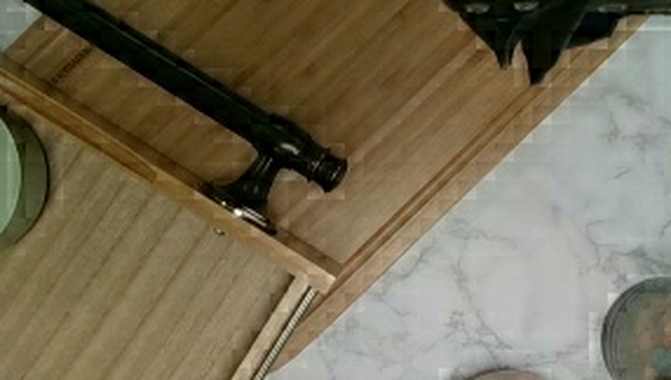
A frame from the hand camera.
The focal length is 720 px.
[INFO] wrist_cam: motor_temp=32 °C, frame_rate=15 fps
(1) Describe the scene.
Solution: A wooden piece with a black bar handle rests on a pale, grey-veined marbled surface. Round objects are partly visible at the edges, and dark gripper parts show at the top right.
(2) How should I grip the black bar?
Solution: Close the gripper around the middle of the bar, away from its mount, and pull gently.
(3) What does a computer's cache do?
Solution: It keeps frequently used data close at hand so it can be reached faster.
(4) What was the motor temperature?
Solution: 32 °C
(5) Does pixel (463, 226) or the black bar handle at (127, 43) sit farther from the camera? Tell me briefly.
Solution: Pixel (463, 226).
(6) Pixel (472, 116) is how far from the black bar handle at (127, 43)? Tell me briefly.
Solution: ~23.6 centimetres
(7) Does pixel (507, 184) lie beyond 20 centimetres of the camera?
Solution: yes
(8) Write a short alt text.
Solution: Black bar handle on a wooden piece, on a marbled surface
